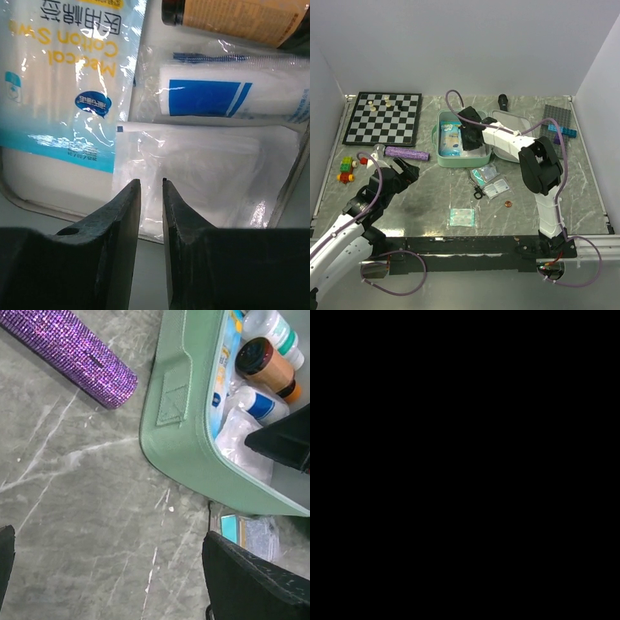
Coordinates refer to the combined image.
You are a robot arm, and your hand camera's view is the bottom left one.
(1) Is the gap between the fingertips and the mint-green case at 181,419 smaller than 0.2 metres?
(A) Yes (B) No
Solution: A
